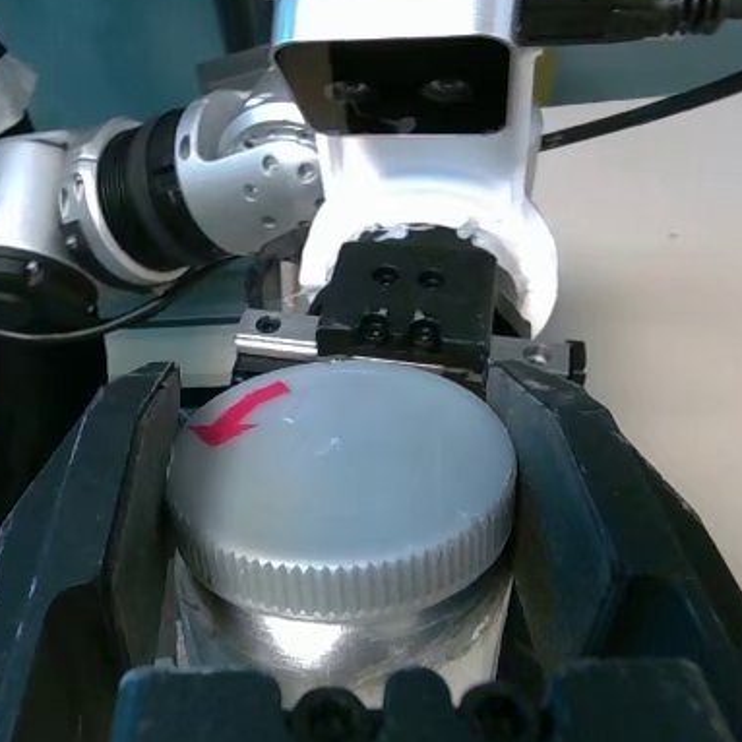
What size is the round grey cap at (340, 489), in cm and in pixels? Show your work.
Real size ≈ 4.9 cm
Edge pixels: (168, 478), (512, 501)
Size in pixels = √((512 − 168)² + (501 − 478)²) = 345 px
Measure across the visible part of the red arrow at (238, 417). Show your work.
Real size ≈ 1.7 cm
Edge pixels: (203, 438), (290, 387)
Size in pixels = √((290 − 203)² + (438 − 387)²) = 101 px
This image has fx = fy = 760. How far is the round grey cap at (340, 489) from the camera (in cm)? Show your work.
Depth = focal length × real size ÷ size in pixels = 760 × 4.9 ÷ 345 = 10.8 cm
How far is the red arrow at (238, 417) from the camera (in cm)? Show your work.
Depth = focal length × real size ÷ size in pixels = 760 × 1.7 ÷ 101 = 12.8 cm
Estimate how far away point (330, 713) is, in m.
0.063
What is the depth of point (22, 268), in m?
0.315
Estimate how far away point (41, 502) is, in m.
0.090
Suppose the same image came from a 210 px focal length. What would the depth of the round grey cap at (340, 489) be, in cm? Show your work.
Depth = focal length × real size ÷ size in pixels = 210 × 4.9 ÷ 345 = 3.0 cm
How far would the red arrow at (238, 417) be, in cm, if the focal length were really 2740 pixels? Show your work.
Depth = focal length × real size ÷ size in pixels = 2740 × 1.7 ÷ 101 = 46.1 cm
